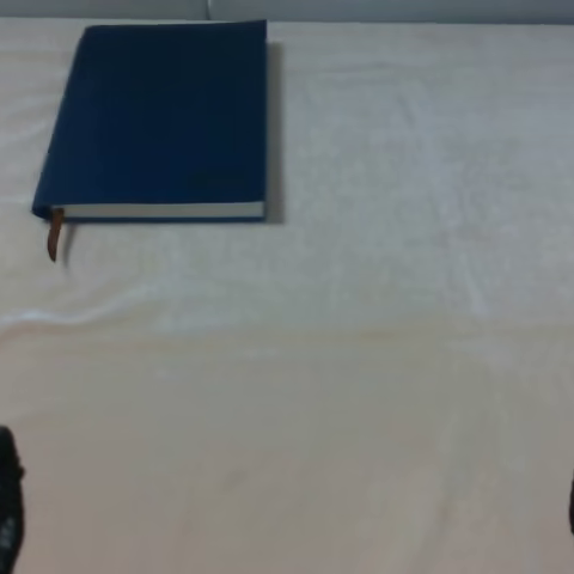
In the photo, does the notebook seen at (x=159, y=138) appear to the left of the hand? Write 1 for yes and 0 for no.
1

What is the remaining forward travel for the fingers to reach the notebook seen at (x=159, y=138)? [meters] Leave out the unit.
0.43

